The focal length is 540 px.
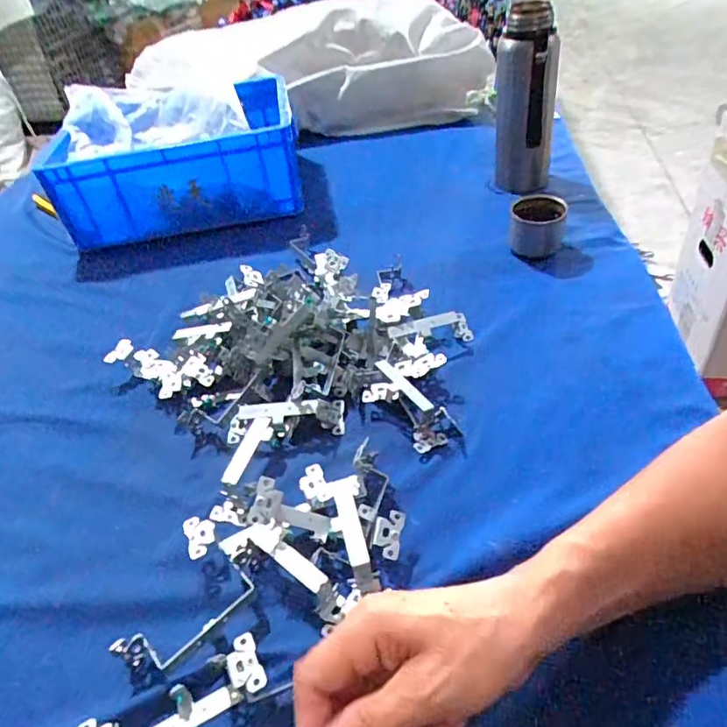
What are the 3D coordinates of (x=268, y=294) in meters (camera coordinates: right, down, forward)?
(-0.089, -0.065, 0.511)

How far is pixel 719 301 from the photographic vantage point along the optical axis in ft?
3.48

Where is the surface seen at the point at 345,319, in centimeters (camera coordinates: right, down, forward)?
(-1.8, -4.4, 54.0)

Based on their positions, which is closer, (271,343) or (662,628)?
(662,628)

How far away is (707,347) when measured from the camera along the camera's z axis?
1095 mm

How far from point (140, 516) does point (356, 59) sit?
2.450ft

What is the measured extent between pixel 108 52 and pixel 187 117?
1.92 metres

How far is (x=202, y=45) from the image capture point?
2.812 ft

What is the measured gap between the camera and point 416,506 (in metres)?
0.42

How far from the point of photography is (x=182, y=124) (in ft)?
2.50

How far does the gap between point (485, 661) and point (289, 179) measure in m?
0.60

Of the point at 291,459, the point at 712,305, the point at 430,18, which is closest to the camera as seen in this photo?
the point at 291,459

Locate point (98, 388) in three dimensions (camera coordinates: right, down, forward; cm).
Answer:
(-26.0, 2.5, 53.5)

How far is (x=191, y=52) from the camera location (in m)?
0.86

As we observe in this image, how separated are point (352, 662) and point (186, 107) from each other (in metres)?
0.75

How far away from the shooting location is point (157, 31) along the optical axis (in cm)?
216.0

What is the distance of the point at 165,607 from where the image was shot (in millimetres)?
380

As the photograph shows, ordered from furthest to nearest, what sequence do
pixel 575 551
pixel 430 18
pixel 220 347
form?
1. pixel 430 18
2. pixel 220 347
3. pixel 575 551

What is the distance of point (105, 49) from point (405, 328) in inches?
94.23

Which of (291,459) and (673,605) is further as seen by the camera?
(291,459)

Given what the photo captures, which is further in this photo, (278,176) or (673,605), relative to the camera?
(278,176)

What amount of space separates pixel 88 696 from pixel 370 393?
0.945ft

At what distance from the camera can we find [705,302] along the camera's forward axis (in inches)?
43.16
